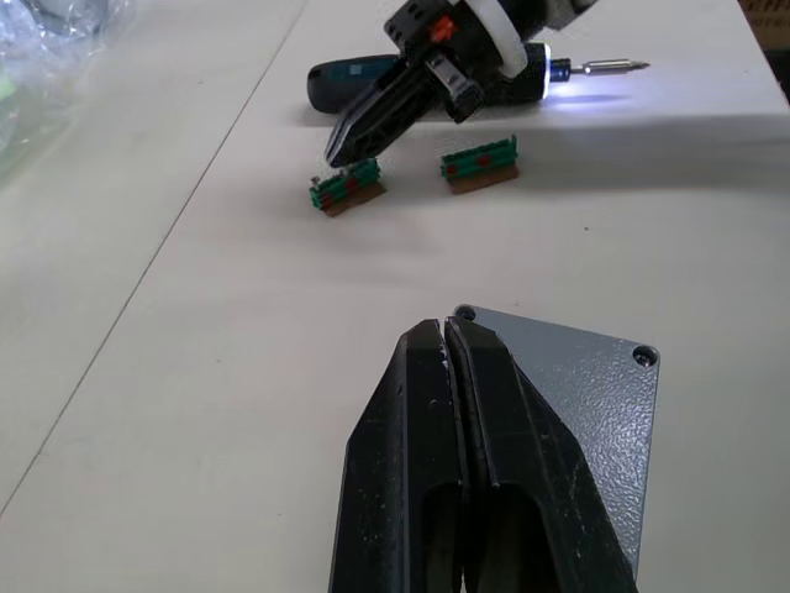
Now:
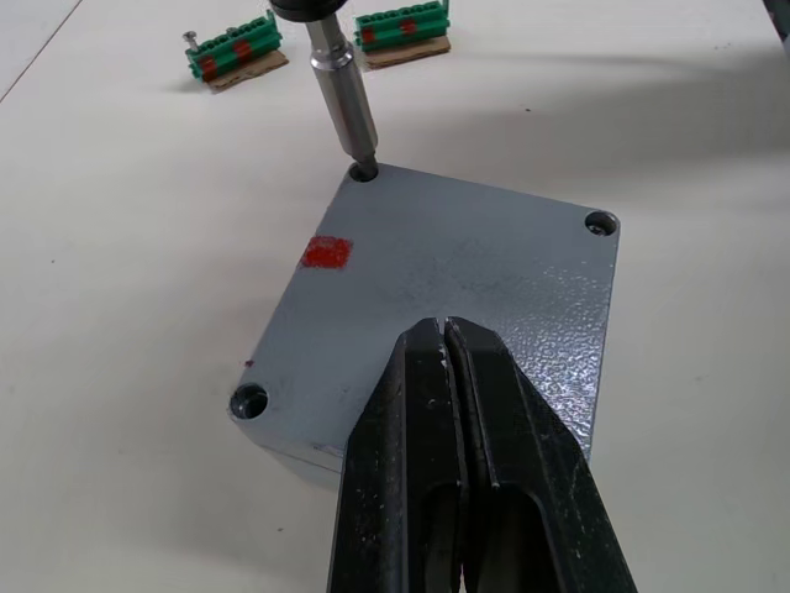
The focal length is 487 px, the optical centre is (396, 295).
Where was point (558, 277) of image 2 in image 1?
[608, 401]
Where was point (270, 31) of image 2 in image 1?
[373, 167]
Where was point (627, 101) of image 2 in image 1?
[673, 220]
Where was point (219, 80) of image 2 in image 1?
[333, 210]
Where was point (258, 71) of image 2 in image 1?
[362, 199]
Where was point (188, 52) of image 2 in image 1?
[311, 189]
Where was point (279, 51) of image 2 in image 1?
[379, 182]
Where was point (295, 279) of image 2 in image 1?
hidden
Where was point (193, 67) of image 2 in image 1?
[313, 200]
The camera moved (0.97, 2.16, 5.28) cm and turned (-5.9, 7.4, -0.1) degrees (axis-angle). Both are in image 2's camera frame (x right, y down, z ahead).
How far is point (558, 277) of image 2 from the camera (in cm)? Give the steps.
Same point in image 1: (608, 401)
Lens distortion: small
Corrected for the turn = (608, 401) rotated by (5.9, -7.4, 0.1) degrees = (534, 346)
Parallax in y = 346 - 277 = 69 px
Pixels from centre = 346 - 295 = 51 px
Depth = (focal length · move down - pixels from centre · move ahead) / parallax = (487 · 2.16 - 51 · 5.28) / 69 = (1051.92 - 269.28) / 69 = 782.64 / 69 = 11.3 cm
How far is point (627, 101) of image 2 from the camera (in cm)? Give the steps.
Same point in image 1: (673, 220)
Lens distortion: small
Corrected for the turn = (673, 220) rotated by (5.9, -7.4, 0.1) degrees = (600, 174)
Parallax in y = 174 - 101 = 73 px
Pixels from centre = 174 - 295 = -121 px
Depth = (focal length · move down - pixels from centre · move ahead) / parallax = (487 · 2.16 - (-121) · 5.28) / 73 = (1051.92 - (-638.88)) / 73 = 1690.8 / 73 = 23.2 cm
